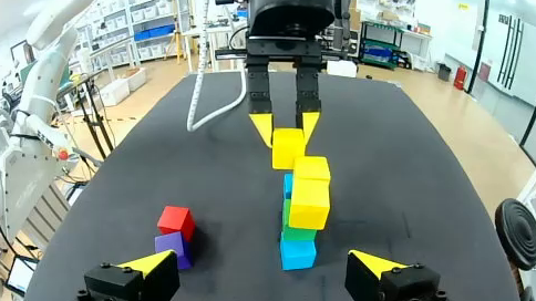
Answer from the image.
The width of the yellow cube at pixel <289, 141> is 32mm.
